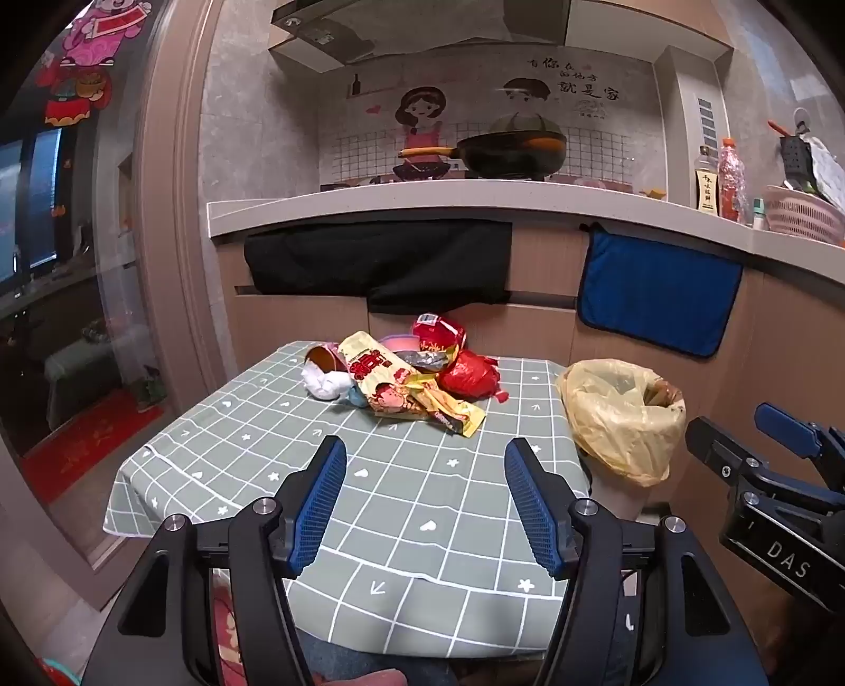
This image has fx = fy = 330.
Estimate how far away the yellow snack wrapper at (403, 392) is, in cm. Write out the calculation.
True size ~ 20.6 cm
Edges: (340, 352), (470, 435)
Size in pixels = sqrt((470 - 340)**2 + (435 - 352)**2) = 154 px
Distance from the camera = focal length * true size / size in pixels = 330 * 20.6 / 154 = 44.1 cm
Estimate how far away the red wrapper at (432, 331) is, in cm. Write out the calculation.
True size ~ 10.5 cm
Edges: (411, 331), (465, 333)
Size in pixels = sqrt((465 - 411)**2 + (333 - 331)**2) = 54 px
Distance from the camera = focal length * true size / size in pixels = 330 * 10.5 / 54 = 64.2 cm
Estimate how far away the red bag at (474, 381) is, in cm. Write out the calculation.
True size ~ 6.7 cm
Edges: (469, 398), (483, 357)
Size in pixels = sqrt((483 - 469)**2 + (398 - 357)**2) = 43 px
Distance from the camera = focal length * true size / size in pixels = 330 * 6.7 / 43 = 51.4 cm
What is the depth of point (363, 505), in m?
0.302
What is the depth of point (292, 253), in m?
0.689
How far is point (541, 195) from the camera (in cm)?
49.0
